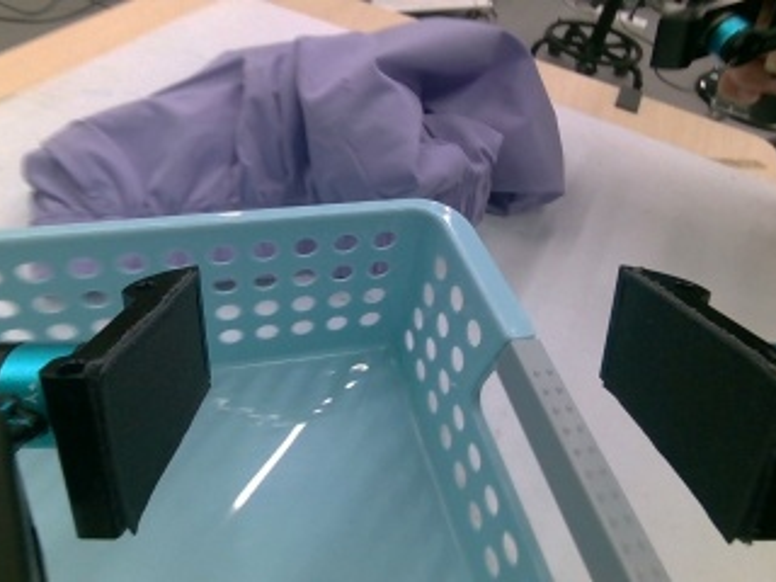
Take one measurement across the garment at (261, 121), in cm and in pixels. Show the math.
Physical size ~ 25.9 cm
Opposite edges: (73, 123), (556, 120)
Size in the image = sqrt((556 - 73)**2 + (123 - 120)**2) = 483 px
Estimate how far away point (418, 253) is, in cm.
20.7
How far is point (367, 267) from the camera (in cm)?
20.9
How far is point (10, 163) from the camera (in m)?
0.307
